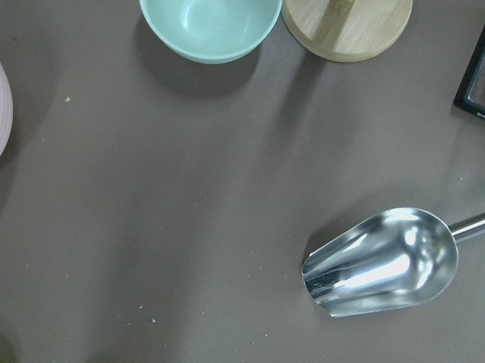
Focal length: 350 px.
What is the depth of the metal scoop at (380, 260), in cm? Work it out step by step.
Real span: about 15.4 cm
Edge pixels: (302, 273), (456, 248)
Span in pixels = sqrt((456 - 302)^2 + (273 - 248)^2) = 156 px
Depth = focal length * real span / span in pixels = 350 * 15.4 / 156 = 34.6 cm
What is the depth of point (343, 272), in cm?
36.1
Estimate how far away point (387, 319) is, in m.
0.376
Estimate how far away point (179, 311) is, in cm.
36.2
